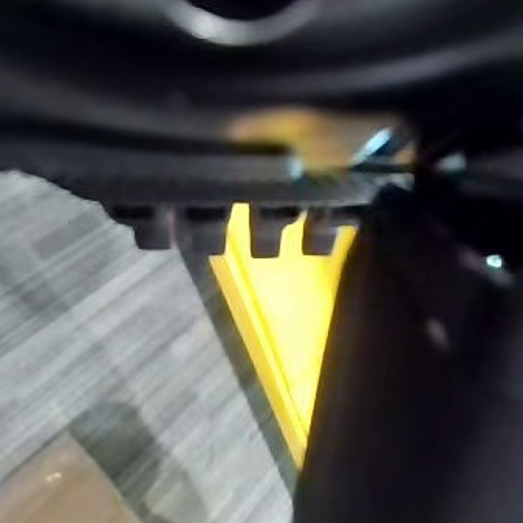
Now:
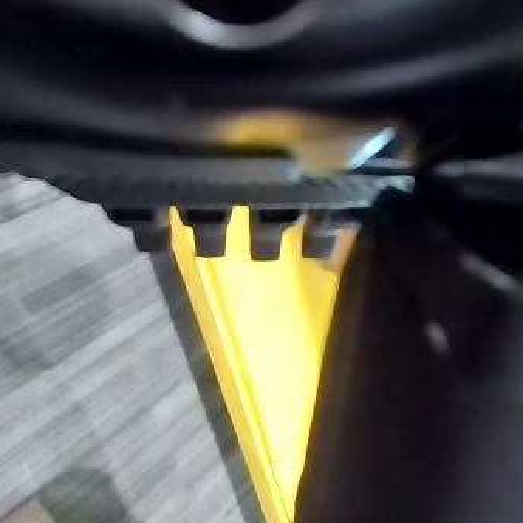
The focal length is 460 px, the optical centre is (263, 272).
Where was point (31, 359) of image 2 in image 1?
[49, 303]
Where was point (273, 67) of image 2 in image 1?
on the gripper
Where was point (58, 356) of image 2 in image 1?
[74, 299]
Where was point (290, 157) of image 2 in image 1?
on the gripper
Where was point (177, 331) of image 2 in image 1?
[189, 270]
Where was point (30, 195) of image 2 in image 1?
hidden
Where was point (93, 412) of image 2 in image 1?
[114, 350]
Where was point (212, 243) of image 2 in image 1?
on the gripper
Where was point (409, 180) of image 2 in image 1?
on the gripper
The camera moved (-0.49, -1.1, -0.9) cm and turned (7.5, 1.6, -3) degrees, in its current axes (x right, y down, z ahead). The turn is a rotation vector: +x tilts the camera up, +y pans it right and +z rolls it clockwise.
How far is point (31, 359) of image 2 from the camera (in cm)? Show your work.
Same point in image 1: (49, 303)
Lens distortion: small
Without the rotation = (49, 303) rotated by (-7.5, -1.6, 3) degrees = (27, 353)
Parallax in y = 353 - 359 = -6 px, too small to triangulate
Depth by eye ≈ 67.9 cm
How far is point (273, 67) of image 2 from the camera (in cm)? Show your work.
Same point in image 1: it moves with the camera, so can't triangulate
Depth by eye ≈ 4.7 cm
